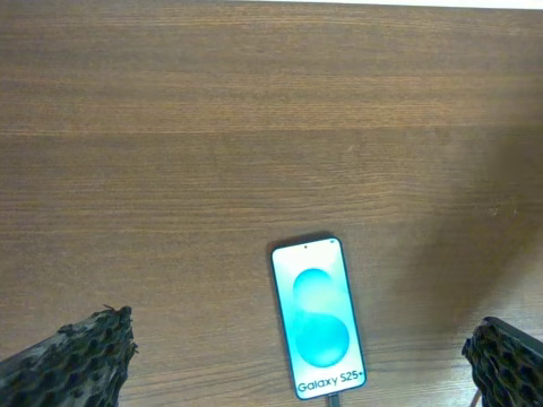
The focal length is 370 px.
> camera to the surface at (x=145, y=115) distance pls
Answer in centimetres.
About 39.8 cm
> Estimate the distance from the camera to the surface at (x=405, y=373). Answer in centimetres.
About 38.4 cm
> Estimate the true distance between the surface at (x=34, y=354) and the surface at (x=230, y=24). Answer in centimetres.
About 40.5 cm
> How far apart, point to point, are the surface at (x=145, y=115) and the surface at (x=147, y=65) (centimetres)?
About 5.5 cm
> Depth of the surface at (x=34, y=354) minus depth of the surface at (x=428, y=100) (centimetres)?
About -33.8 cm
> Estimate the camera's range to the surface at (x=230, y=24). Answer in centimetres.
About 41.0 cm
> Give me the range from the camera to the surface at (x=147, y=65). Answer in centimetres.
About 40.3 cm
